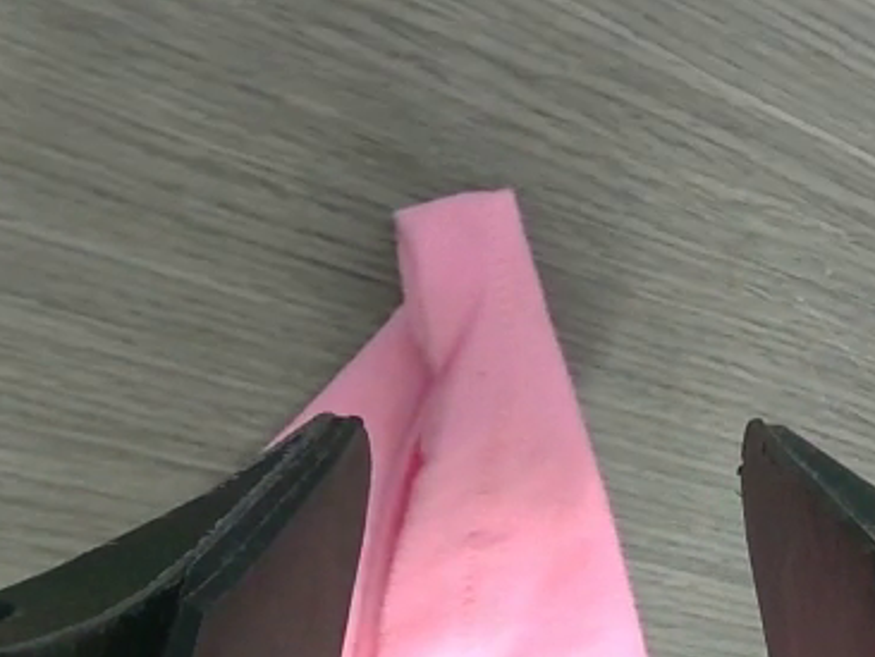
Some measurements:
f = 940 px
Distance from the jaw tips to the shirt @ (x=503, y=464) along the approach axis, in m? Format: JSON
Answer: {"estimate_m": 0.009}
